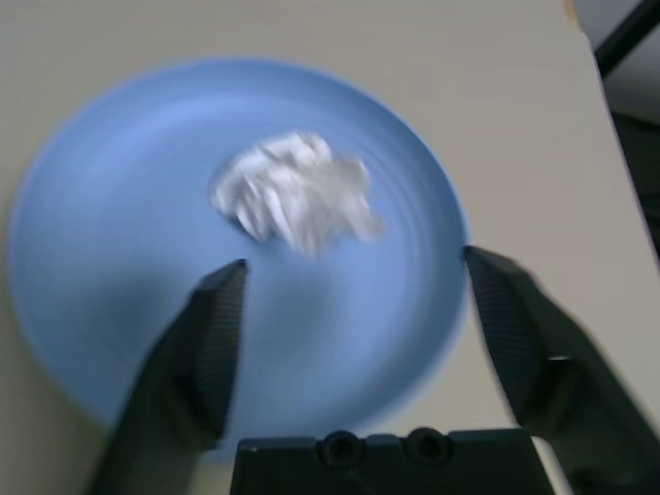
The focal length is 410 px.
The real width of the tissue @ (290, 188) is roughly 8.1 cm.
